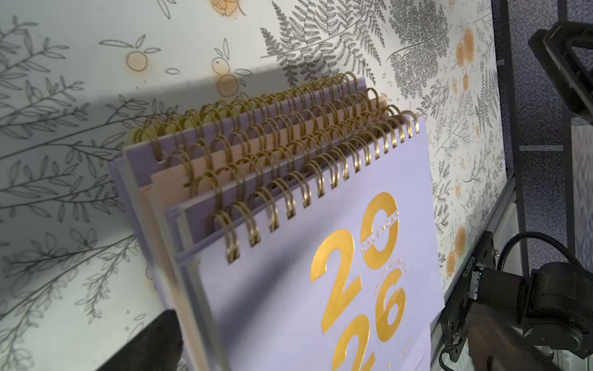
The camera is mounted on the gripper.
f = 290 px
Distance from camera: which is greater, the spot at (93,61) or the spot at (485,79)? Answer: the spot at (485,79)
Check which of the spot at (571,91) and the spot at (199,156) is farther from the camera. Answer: the spot at (571,91)
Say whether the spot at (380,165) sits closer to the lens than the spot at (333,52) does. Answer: yes
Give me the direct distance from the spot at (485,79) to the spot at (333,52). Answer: around 380 millimetres
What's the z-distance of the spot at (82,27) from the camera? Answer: around 119 millimetres
